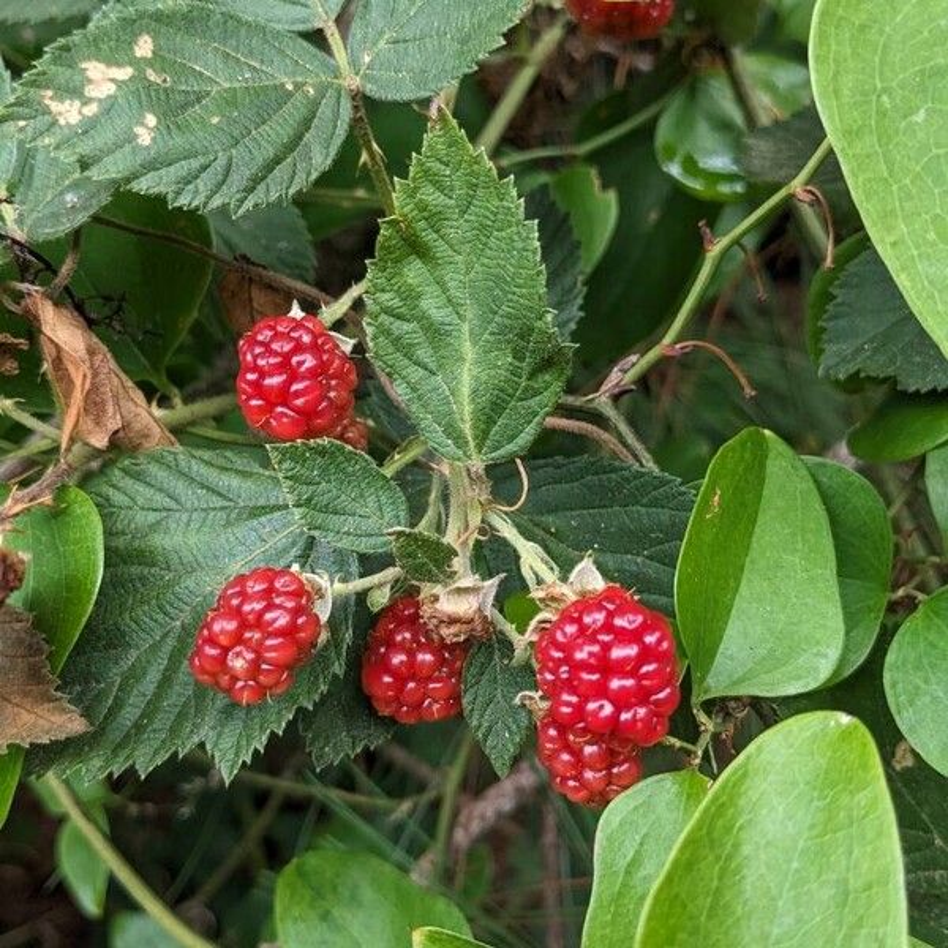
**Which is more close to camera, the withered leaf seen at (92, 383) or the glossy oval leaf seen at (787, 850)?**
the glossy oval leaf

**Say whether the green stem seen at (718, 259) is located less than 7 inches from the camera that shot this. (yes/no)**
no

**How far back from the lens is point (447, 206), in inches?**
around 9.5 inches

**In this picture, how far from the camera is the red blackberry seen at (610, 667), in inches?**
around 9.0 inches

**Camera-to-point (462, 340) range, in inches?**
around 9.7 inches

